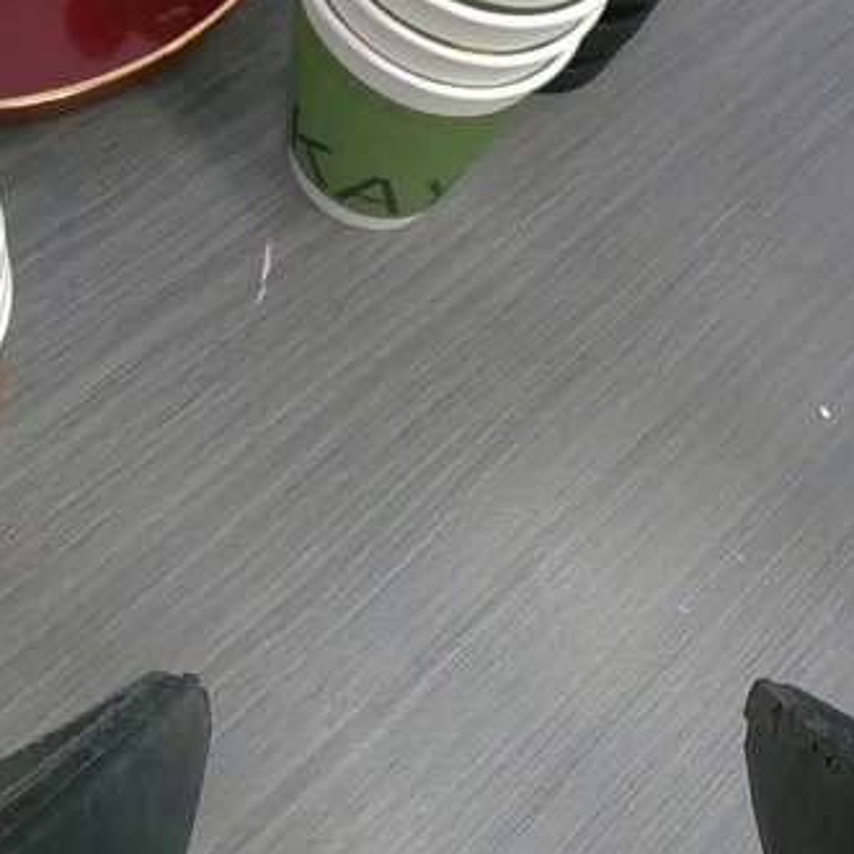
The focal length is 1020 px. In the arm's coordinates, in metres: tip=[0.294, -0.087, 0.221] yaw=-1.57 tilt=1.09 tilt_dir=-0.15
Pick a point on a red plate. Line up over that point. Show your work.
Red plate: pixel (32, 27)
Going straight down, the gripper lands at: (298, 738)
Gap right in the picture: about -0.103 m
Gap up in the picture: about 0.242 m
Picture right, in the arm's axes = (cos(yaw), sin(yaw)) = (cos(-1.57), sin(-1.57)) = (0.001, -1.000)
Picture up, in the arm's axes = (-sin(yaw), cos(yaw)) = (1.000, 0.001)
Move = gap right * picture right + gap up * picture up = -0.103 * (0.001, -1.000) + 0.242 * (1.000, 0.001) = (0.242, 0.103) m
Target = tip + move = (0.294, -0.087) + (0.242, 0.103) = (0.536, 0.016) m
Length of the move = sqrt(0.242^2 + 0.103^2) = 0.263 m
Already lined up (within 0.02 m)? 0.263 >= 0.02, so no
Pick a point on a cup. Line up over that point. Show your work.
Cup: pixel (385, 140)
Going straight down, the gripper lands at: (298, 738)
Gap right in the picture: about 0.010 m
Gap up in the picture: about 0.180 m
Picture right, in the arm's axes = (cos(yaw), sin(yaw)) = (cos(-1.57), sin(-1.57)) = (0.001, -1.000)
Picture up, in the arm's axes = (-sin(yaw), cos(yaw)) = (1.000, 0.001)
Move = gap right * picture right + gap up * picture up = 0.010 * (0.001, -1.000) + 0.180 * (1.000, 0.001) = (0.180, -0.010) m
Target = tip + move = (0.294, -0.087) + (0.180, -0.010) = (0.474, -0.097) m
Length of the move = sqrt(0.180^2 + (-0.010)^2) = 0.180 m
Already lined up (within 0.02 m)? 0.180 >= 0.02, so no
